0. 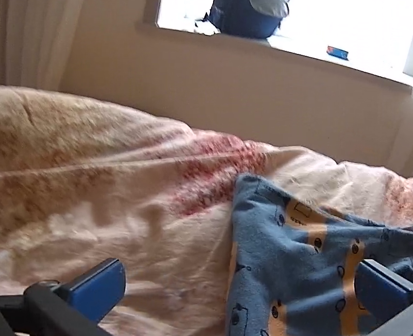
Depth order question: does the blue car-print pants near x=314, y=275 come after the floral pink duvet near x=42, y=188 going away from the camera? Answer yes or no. No
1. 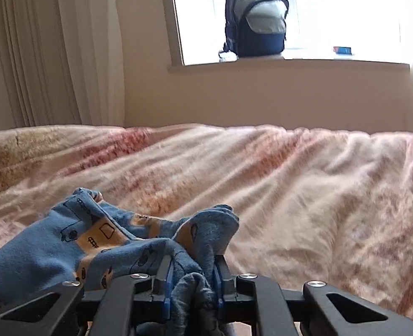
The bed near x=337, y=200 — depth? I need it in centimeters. About 31.7 centimetres
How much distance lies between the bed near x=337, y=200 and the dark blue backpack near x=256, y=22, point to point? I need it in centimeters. About 146.9 centimetres
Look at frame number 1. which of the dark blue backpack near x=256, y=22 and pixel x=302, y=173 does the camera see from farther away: The dark blue backpack near x=256, y=22
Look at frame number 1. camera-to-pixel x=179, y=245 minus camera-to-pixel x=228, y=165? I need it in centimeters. About -28.3 centimetres
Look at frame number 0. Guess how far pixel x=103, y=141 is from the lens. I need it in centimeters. About 40.4 centimetres
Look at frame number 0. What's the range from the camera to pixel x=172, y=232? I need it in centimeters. About 30.9 centimetres
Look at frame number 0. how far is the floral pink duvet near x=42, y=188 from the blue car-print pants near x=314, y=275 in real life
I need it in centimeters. About 25.3 centimetres
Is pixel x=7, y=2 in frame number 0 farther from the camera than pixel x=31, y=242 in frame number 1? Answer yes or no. Yes
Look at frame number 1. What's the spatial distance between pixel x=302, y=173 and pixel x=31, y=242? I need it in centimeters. About 31.0 centimetres
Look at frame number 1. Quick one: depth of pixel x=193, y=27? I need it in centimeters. About 176.4 centimetres
